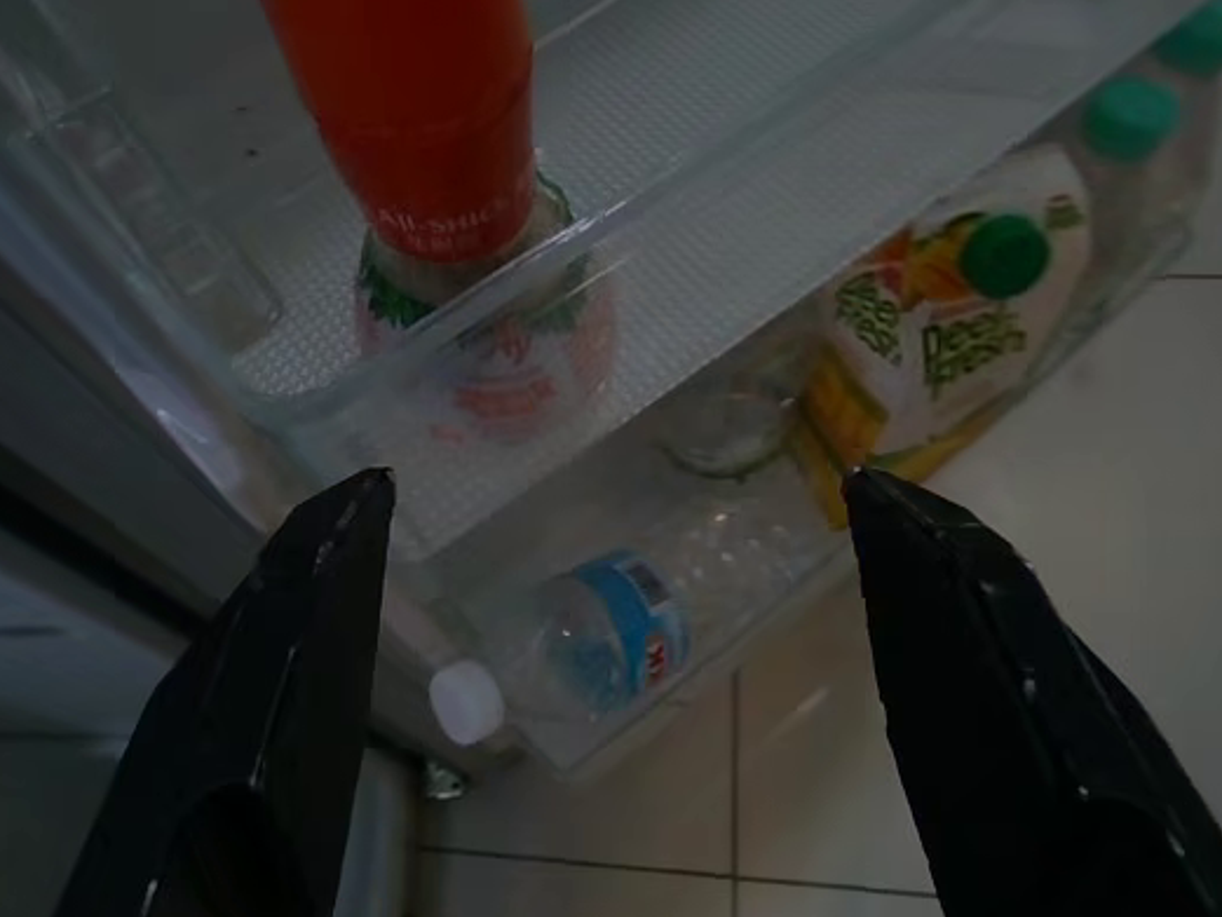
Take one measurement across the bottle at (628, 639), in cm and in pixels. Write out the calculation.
Real size ≈ 5.9 cm
Edges: (587, 564), (655, 687)
Size in pixels = √((655 - 587)² + (687 - 564)²) = 141 px
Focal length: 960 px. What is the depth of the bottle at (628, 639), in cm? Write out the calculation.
Depth = focal length × real size / size in pixels = 960 × 5.9 / 141 = 40.2 cm
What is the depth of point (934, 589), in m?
0.088
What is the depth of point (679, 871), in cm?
71.6
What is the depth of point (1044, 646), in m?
0.077
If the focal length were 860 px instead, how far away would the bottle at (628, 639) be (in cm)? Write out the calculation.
Depth = focal length × real size / size in pixels = 860 × 5.9 / 141 = 36.0 cm
